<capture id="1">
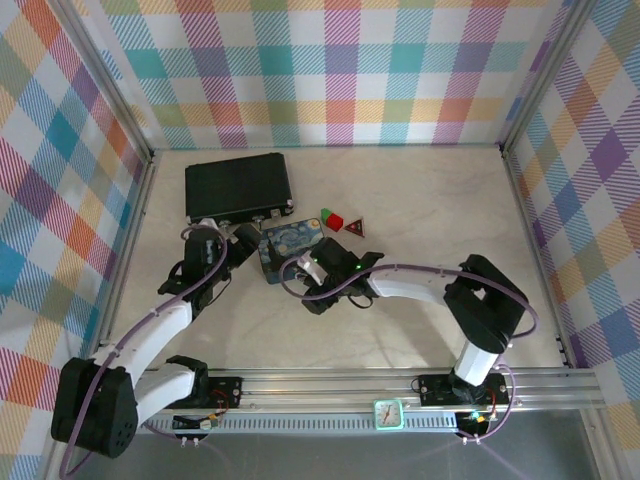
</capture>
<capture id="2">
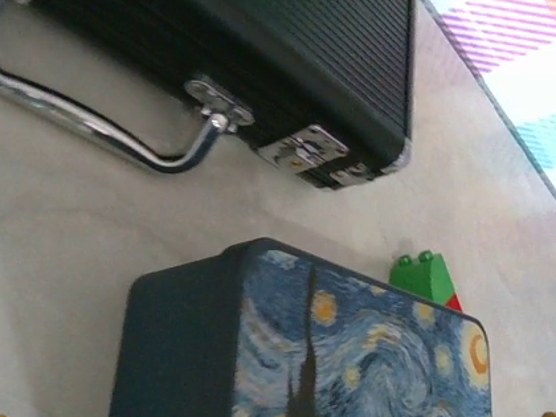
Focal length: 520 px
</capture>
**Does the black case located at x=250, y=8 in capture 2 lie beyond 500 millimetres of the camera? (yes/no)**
No

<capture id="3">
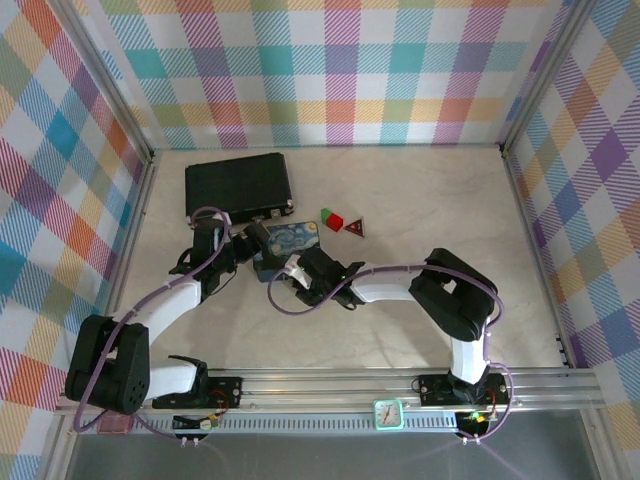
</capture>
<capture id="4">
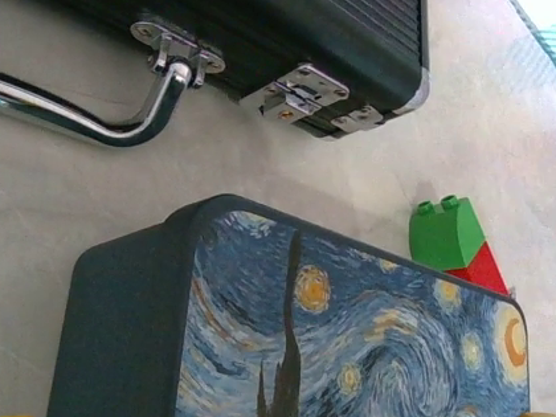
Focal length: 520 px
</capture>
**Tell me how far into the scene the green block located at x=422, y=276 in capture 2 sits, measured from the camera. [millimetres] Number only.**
336

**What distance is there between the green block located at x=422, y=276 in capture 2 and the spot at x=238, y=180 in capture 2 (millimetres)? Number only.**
142

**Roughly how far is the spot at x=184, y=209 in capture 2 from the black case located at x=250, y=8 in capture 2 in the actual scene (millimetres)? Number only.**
92

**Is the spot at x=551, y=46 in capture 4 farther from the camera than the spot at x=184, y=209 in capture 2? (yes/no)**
Yes

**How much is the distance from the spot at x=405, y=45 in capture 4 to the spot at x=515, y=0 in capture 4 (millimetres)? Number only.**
375

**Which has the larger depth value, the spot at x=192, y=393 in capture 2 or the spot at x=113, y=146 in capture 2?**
spot at x=113, y=146 in capture 2

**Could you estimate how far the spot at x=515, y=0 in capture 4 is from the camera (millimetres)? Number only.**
515

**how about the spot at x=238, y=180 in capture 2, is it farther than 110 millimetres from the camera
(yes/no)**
Yes

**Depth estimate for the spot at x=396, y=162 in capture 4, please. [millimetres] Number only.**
313

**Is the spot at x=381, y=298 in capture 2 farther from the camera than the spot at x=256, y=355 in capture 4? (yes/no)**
Yes

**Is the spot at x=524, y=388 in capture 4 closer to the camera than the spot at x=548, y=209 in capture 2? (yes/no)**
Yes

